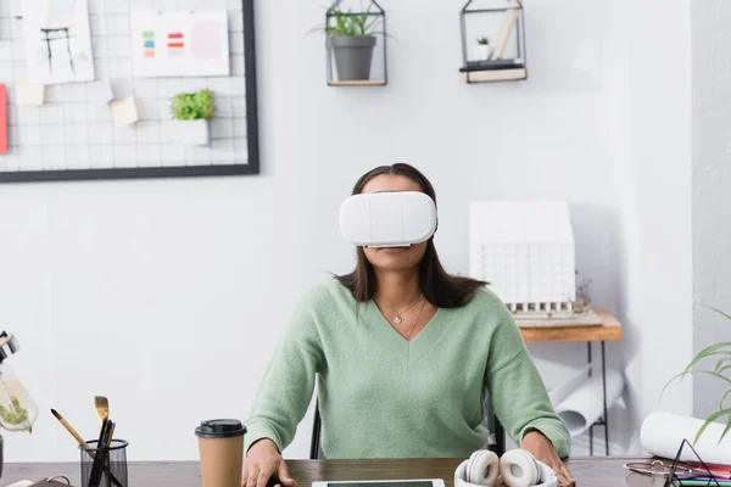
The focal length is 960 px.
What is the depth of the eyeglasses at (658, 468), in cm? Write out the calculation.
Edge pixels: (624, 468), (701, 468)
Actual size parallel to the image plane ≈ 12.9 cm
Size in the image = 701 − 624 = 77 px
Distance = focal length × actual size ÷ size in the image = 960 × 12.9 ÷ 77 = 160.8 cm
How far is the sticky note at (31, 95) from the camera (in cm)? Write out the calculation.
Edge pixels: (15, 93), (44, 93)
Actual size parallel to the image plane ≈ 9.6 cm
Size in the image = 44 − 15 = 29 px
Distance = focal length × actual size ÷ size in the image = 960 × 9.6 ÷ 29 = 317.8 cm
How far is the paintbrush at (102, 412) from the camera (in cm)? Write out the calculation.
Edge pixels: (97, 395), (101, 426)
Actual size parallel to the image plane ≈ 4.7 cm
Size in the image = √((101 − 97)² + (426 − 395)²) = 31 px
Distance = focal length × actual size ÷ size in the image = 960 × 4.7 ÷ 31 = 145.5 cm
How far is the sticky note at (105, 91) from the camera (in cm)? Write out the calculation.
Edge pixels: (104, 78), (104, 105)
Actual size parallel to the image plane ≈ 8.7 cm
Size in the image = 105 − 78 = 27 px
Distance = focal length × actual size ÷ size in the image = 960 × 8.7 ÷ 27 = 309.3 cm
